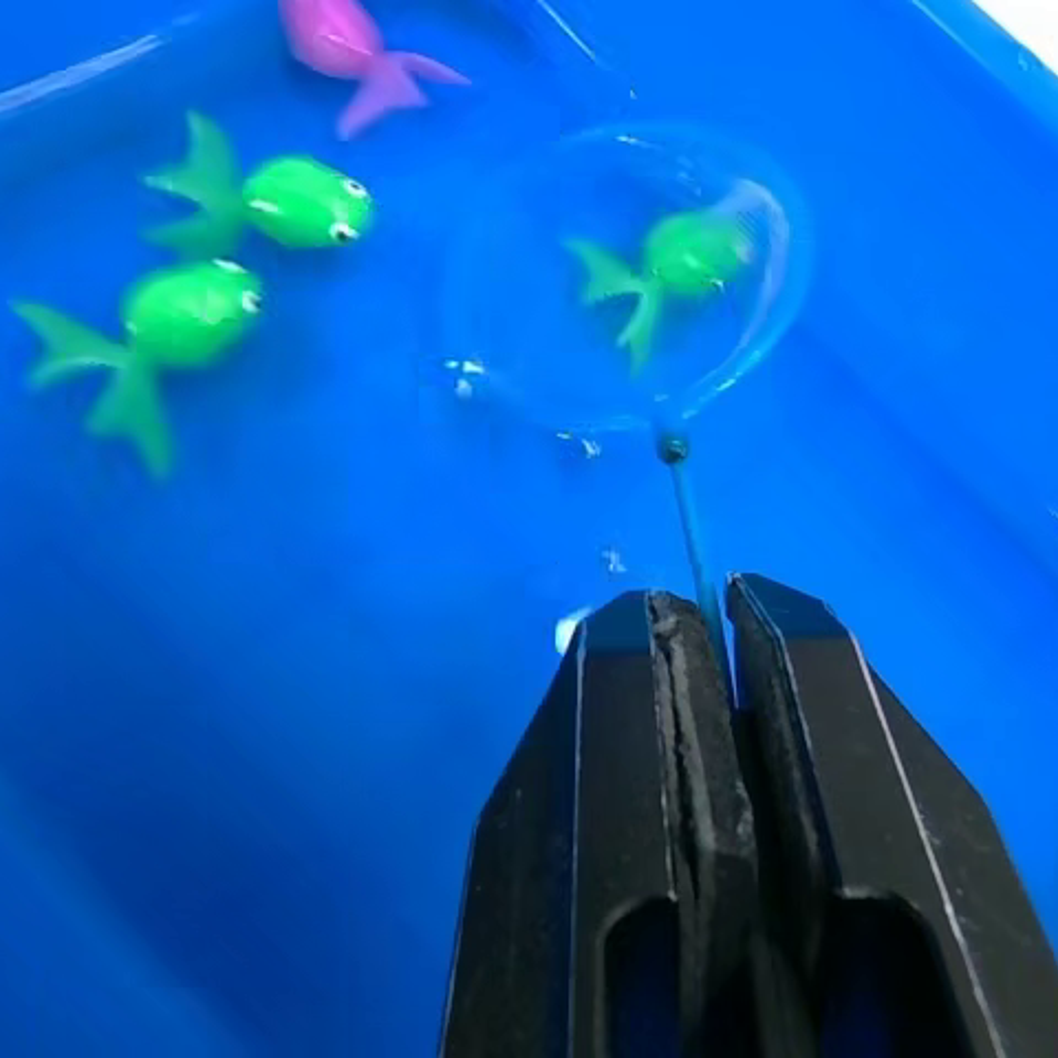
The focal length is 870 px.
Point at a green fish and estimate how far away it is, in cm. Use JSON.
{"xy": [309, 208], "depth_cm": 15.1}
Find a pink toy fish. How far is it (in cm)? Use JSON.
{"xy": [333, 38], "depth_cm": 16.5}
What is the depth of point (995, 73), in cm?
13.0
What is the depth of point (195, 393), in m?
0.145
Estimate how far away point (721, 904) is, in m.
0.061
